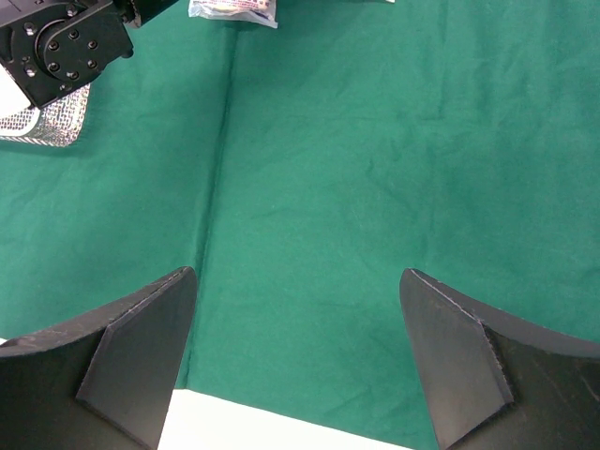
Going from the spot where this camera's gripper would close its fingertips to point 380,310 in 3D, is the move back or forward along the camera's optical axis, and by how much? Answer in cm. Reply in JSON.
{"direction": "forward", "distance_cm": 19.1}

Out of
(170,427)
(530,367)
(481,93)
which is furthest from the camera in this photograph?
(170,427)

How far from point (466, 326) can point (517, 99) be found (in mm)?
310

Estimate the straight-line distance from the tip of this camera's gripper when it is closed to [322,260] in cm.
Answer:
21.1

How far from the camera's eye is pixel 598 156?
30.3cm

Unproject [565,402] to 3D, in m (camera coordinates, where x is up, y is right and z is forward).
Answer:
(-0.027, 0.040, 0.055)

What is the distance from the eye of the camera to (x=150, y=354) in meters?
0.105

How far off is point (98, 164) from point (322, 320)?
317 millimetres

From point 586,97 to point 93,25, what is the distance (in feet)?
1.257

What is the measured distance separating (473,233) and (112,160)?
0.395 meters

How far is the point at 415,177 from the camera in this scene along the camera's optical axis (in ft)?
1.118

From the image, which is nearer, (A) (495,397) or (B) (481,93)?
(A) (495,397)

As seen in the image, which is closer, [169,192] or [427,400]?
[427,400]

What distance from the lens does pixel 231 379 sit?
0.373 metres

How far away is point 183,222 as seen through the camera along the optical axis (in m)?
0.399

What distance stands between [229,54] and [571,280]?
392 millimetres

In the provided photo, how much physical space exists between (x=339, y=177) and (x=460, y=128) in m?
0.118

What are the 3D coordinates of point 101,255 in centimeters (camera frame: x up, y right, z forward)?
(-3.7, -22.7, 42.4)

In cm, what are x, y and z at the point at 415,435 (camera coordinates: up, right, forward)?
(-18.8, 10.5, 32.5)

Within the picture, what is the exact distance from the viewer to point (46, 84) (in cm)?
23.6

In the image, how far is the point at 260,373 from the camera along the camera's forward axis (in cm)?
36.5

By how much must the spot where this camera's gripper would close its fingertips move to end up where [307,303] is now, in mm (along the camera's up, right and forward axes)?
(-58, 13, 209)

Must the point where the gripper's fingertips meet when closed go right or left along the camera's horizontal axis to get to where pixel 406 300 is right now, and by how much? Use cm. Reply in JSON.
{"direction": "right", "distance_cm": 4.4}

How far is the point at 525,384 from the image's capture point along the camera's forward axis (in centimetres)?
6.4

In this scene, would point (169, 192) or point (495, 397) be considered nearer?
point (495, 397)

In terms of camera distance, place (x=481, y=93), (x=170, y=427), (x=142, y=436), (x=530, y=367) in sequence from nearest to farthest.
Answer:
(x=530, y=367)
(x=142, y=436)
(x=481, y=93)
(x=170, y=427)

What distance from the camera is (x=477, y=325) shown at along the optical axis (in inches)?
3.28
